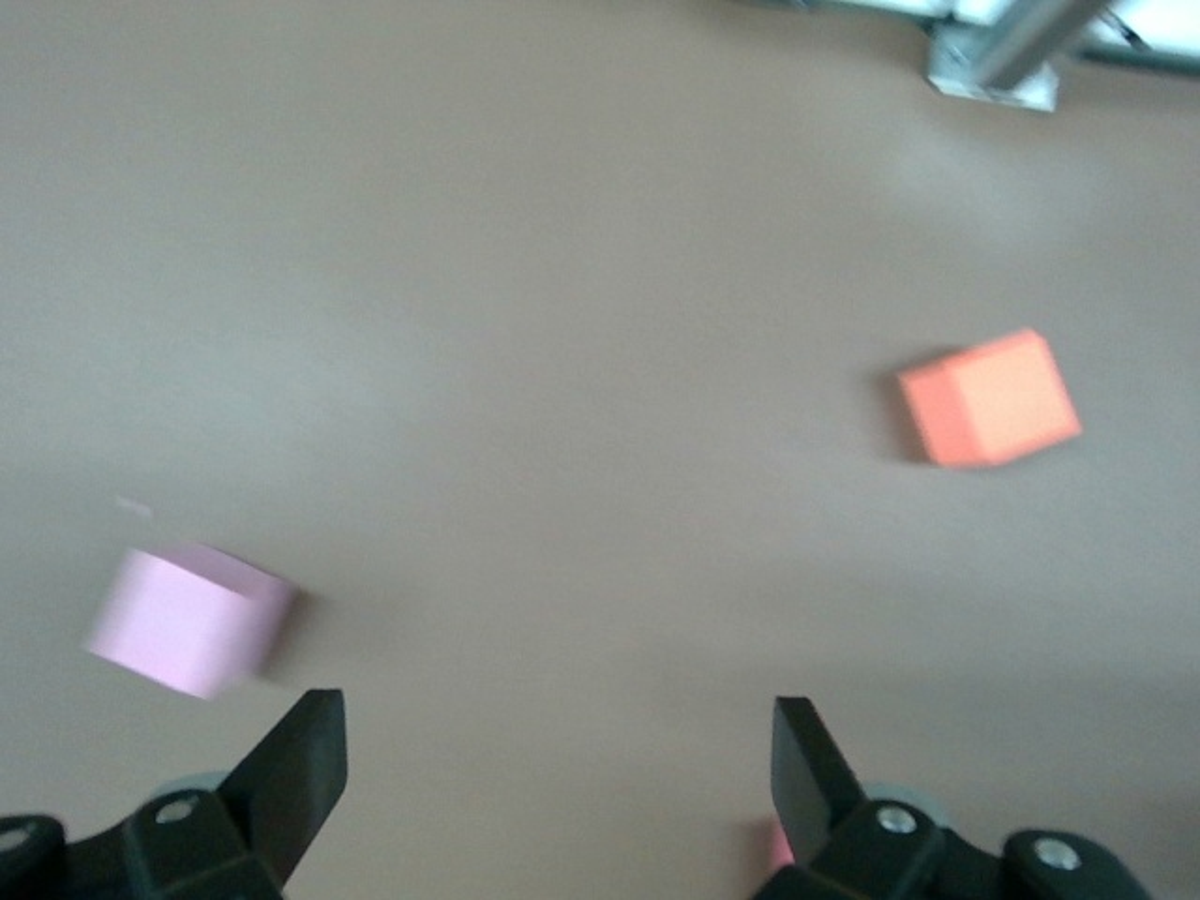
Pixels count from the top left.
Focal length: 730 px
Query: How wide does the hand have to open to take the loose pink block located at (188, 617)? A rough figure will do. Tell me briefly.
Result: I'd estimate 0.11 metres.
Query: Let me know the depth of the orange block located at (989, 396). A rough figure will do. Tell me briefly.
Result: Estimated at 0.43 metres.
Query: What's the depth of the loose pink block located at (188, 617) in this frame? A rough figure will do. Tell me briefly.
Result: Estimated at 0.40 metres.
